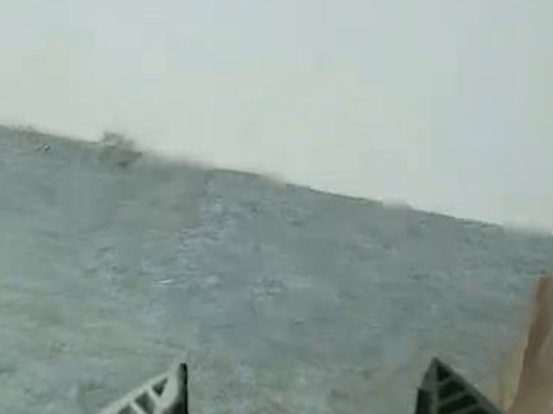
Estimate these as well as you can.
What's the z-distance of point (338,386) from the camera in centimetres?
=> 32.6cm
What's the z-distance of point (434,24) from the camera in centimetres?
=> 46.3cm
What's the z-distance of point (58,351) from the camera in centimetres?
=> 31.7cm
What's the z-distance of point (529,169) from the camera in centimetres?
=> 48.9cm
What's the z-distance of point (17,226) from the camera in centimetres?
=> 39.9cm
